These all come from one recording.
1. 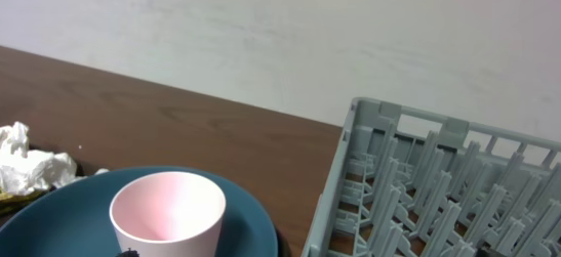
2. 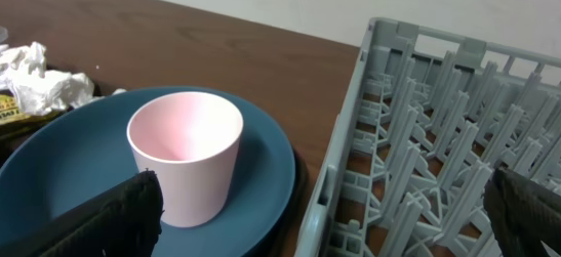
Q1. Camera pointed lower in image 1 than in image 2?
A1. No.

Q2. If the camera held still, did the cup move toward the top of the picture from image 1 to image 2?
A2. Yes.

